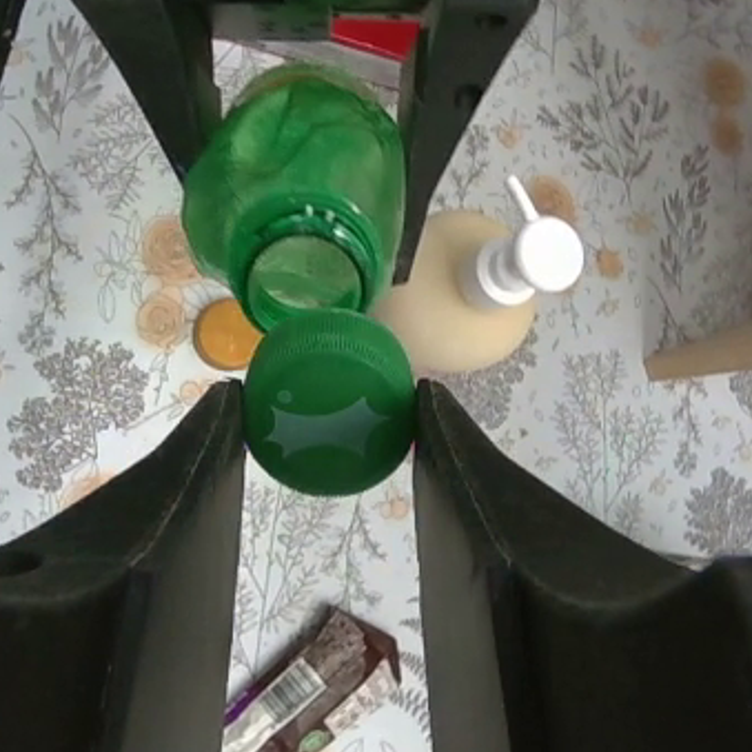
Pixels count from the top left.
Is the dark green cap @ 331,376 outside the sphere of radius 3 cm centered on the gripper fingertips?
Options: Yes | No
No
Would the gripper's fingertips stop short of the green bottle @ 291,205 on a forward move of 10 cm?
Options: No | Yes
No
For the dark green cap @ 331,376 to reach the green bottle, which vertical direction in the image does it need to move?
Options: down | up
up
